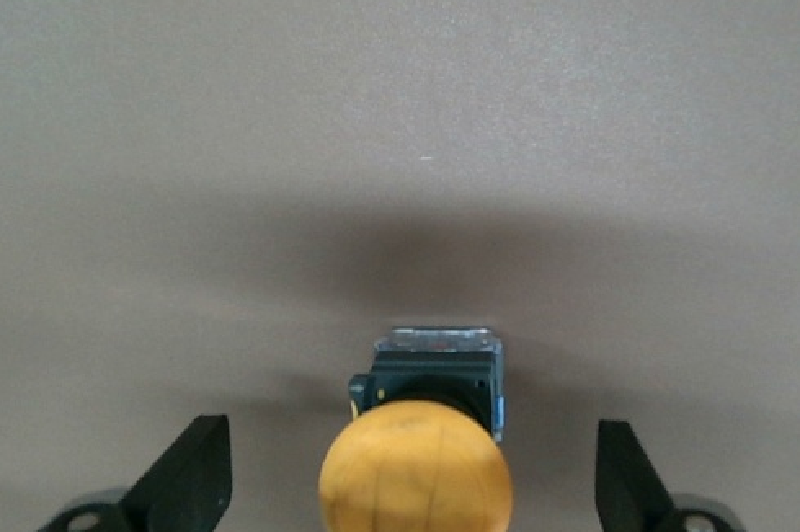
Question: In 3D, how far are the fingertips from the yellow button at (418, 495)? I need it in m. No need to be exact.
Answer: 0.04 meters

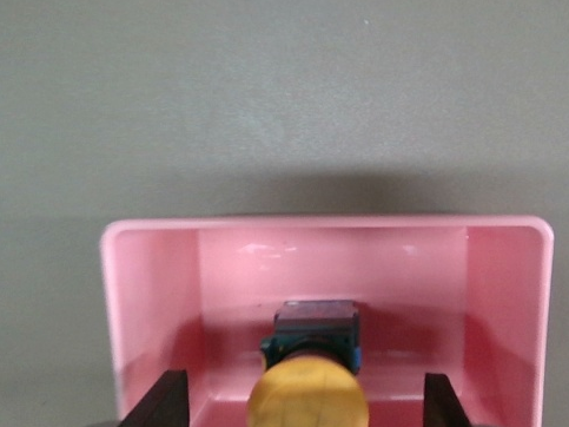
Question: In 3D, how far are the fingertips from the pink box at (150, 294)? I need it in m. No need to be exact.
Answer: 0.07 meters

